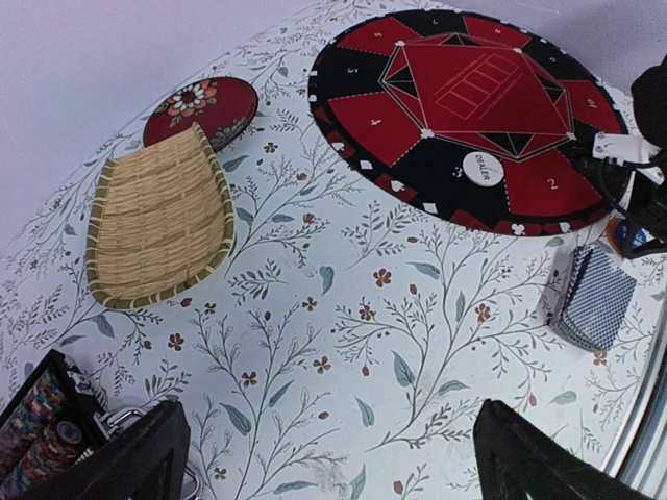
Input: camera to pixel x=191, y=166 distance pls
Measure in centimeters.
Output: Roughly 36.2cm
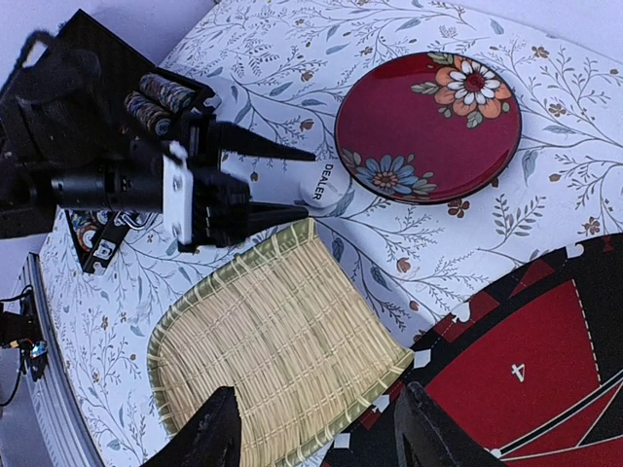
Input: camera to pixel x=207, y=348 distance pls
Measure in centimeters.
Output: Roughly 27.0cm
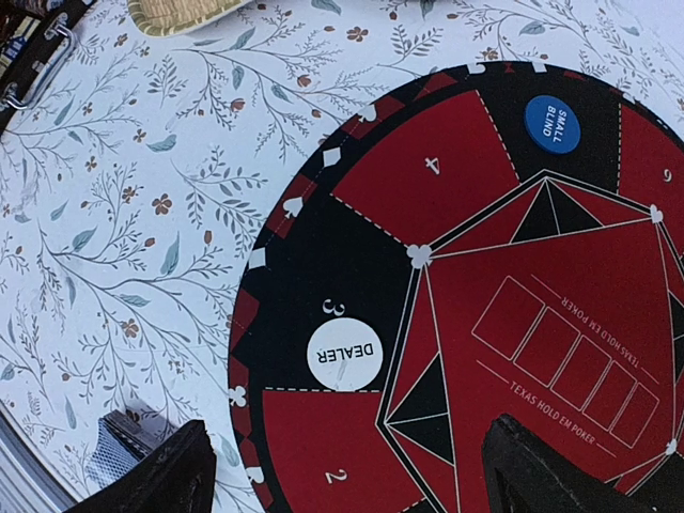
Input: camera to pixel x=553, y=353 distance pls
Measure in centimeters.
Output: Roughly 21.4cm
